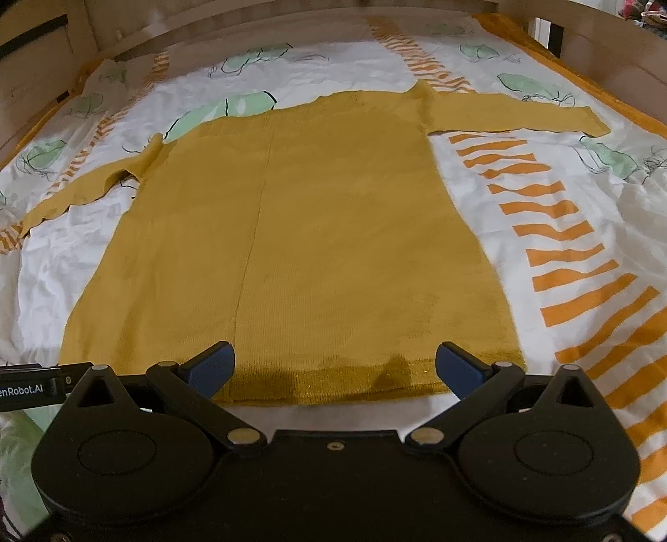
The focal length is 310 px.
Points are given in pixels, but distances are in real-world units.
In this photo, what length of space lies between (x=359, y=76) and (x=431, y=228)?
1.319ft

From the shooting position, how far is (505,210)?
239mm

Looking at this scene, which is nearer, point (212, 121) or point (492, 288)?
point (492, 288)

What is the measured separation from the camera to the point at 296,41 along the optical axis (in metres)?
0.761

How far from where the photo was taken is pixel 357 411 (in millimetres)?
157

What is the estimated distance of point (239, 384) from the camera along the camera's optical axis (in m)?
0.167

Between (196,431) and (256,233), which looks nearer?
(196,431)

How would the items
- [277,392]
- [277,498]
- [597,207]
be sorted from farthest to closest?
[597,207]
[277,392]
[277,498]

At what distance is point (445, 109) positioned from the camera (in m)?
0.356

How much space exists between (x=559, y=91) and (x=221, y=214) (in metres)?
0.628

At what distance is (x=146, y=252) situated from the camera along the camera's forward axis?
26.0 centimetres

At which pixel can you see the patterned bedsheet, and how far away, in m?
(584, 249), 0.200 m

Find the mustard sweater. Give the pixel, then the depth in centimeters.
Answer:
[291,233], 24.6 centimeters

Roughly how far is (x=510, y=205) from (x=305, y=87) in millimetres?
380

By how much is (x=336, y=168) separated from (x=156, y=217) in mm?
201

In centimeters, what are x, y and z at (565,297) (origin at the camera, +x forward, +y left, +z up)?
(18.1, -16.5, -1.9)

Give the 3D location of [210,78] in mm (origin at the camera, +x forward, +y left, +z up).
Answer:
(654, 332, 507)

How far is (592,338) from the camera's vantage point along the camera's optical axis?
0.503 feet

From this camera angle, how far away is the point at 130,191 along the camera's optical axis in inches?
13.90
